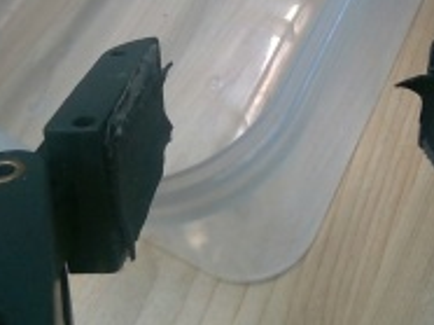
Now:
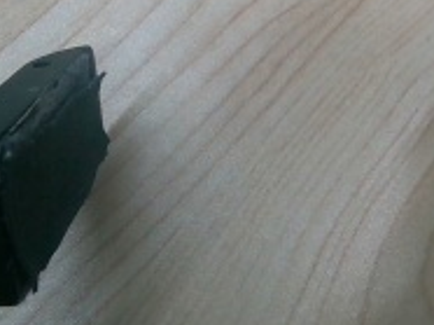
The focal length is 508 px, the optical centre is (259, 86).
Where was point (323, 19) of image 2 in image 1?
out of view
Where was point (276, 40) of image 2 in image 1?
out of view
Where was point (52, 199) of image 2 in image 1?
on the gripper
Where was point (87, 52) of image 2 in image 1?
on the gripper
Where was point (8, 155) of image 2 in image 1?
on the gripper
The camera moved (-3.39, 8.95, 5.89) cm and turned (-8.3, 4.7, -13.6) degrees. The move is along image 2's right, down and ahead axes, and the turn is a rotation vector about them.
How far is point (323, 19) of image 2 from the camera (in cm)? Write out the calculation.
Match in image 1: out of view, so can't triangulate
Depth ~ 11.4 cm
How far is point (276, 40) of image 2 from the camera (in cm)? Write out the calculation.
Match in image 1: out of view, so can't triangulate
Depth ~ 11.2 cm
